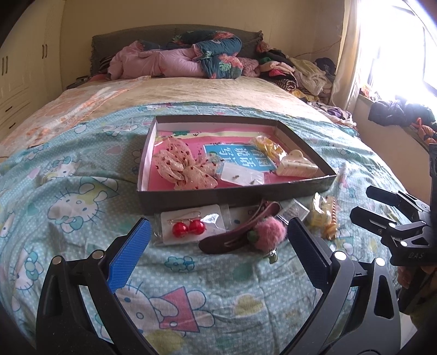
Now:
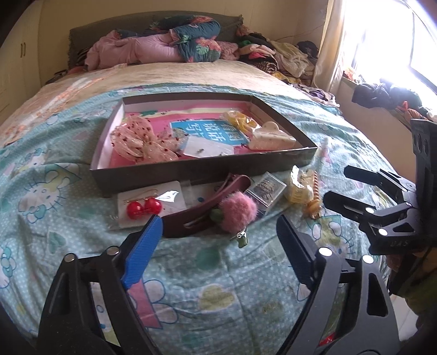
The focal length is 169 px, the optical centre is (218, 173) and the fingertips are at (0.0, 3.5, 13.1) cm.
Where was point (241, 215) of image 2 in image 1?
[274, 237]
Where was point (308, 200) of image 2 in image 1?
[327, 224]
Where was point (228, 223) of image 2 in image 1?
[262, 243]
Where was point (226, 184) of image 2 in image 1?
[260, 209]
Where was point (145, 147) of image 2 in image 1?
[186, 171]
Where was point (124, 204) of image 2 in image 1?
[169, 224]
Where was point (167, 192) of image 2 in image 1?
[209, 215]
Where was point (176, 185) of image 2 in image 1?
[216, 208]
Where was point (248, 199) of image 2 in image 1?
[279, 223]
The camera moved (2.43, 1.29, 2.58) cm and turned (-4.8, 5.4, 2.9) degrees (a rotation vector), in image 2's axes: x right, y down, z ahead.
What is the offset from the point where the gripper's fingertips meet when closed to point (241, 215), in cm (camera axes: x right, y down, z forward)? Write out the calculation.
Same point in image 1: (274, 237)
Lens distortion: too large to triangulate
Depth by eye ≈ 13.9 cm
Right of the camera = (x - centre x) · depth / focal length = (241 - 218) · 13.9 / 169 = 1.9 cm
Down from the camera = (y - centre y) · depth / focal length = (215 - 173) · 13.9 / 169 = 3.5 cm
From the fingertips = (right, down, depth) - fingertips = (1.9, 3.5, 13.9) - (0.0, 3.5, 13.1) = (1.9, 0.0, 0.8) cm
Between the fingers? maybe
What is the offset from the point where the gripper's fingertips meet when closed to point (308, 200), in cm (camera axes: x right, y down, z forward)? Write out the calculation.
Same point in image 1: (327, 224)
Lens distortion: too large to triangulate
Depth by eye ≈ 17.8 cm
Right of the camera ≈ 10.8 cm
Down from the camera ≈ 3.2 cm
From the fingertips = (right, down, depth) - fingertips = (10.8, 3.2, 17.8) - (0.0, 3.5, 13.1) = (10.8, -0.3, 4.7) cm
Between the fingers? no
